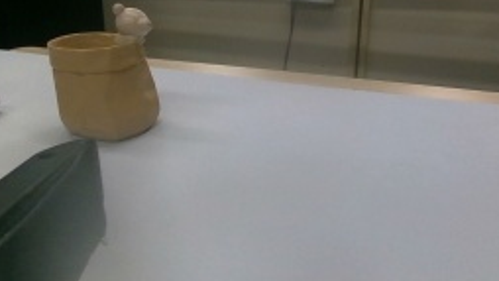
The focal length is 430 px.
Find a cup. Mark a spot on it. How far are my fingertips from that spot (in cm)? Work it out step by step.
Where the fingertips would meet: pixel (302, 148), depth ≈ 11.2 cm
Cup: pixel (105, 87), depth ≈ 33.4 cm
Ahead = object depth - fingertip depth = 33.4 - 11.2 = 22.2 cm
Right of the fingertips ≈ -13.7 cm
Down from the fingertips ≈ -3.4 cm
Distance = √(ahead² + right² + down²) = √(22.2² + (-13.7)² + (-3.4)²) = 26.3 cm
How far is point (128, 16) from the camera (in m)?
0.343
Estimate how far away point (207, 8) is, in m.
1.624
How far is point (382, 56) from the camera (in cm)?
153.2
